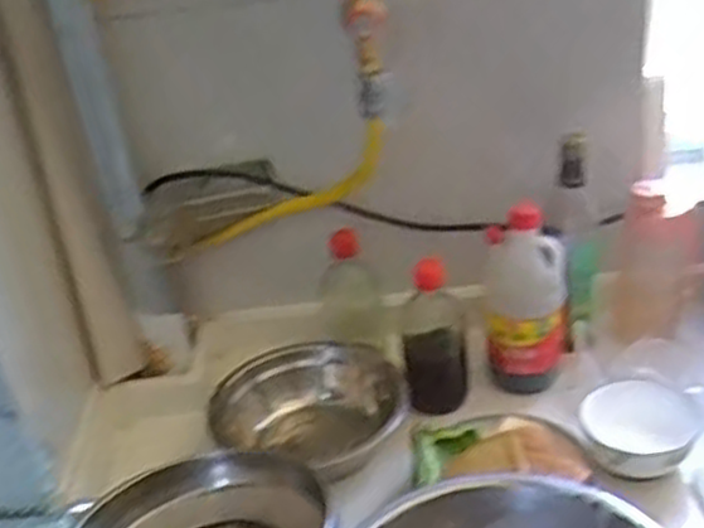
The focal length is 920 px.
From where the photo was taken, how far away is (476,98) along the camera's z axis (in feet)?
4.05

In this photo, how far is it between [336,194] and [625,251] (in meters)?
0.37

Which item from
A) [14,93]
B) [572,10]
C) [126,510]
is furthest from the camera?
[572,10]

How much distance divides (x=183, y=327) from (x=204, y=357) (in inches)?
2.01

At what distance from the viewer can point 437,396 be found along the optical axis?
44.33 inches

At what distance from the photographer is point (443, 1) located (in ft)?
3.83

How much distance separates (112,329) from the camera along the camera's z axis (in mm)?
1144

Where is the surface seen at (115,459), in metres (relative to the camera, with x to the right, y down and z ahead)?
(-0.287, 0.238, 1.104)

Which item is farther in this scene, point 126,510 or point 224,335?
point 224,335

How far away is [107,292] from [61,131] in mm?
200

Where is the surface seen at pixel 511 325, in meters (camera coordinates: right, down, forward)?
(0.188, 0.074, 1.073)

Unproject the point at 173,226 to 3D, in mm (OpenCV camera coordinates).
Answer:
(-219, -43, 1147)

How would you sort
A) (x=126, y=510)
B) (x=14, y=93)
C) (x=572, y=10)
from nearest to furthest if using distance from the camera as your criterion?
(x=126, y=510) < (x=14, y=93) < (x=572, y=10)

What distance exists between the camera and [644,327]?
1217mm

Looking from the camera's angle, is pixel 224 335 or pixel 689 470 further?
pixel 224 335

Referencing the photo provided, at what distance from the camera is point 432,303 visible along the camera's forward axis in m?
1.10

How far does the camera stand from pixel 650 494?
3.254 ft

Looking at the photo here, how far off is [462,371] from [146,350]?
15.66 inches

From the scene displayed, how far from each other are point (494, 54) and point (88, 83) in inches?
19.92

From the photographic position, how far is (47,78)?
39.85 inches

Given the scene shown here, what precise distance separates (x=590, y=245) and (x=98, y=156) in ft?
1.99

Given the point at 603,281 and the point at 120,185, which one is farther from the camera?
the point at 603,281

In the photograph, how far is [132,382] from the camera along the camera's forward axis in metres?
1.16
